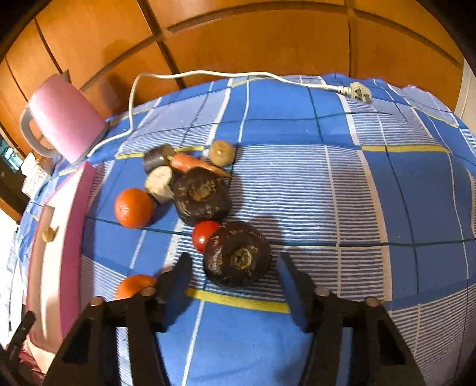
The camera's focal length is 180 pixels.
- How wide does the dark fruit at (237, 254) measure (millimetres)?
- 42 millimetres.
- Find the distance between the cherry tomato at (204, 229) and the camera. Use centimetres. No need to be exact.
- 13 centimetres.
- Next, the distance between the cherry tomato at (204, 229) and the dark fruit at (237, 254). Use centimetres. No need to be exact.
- 3 centimetres.
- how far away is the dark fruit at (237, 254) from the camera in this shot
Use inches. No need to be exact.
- 4 inches.
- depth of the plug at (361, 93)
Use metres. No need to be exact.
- 0.18 metres.
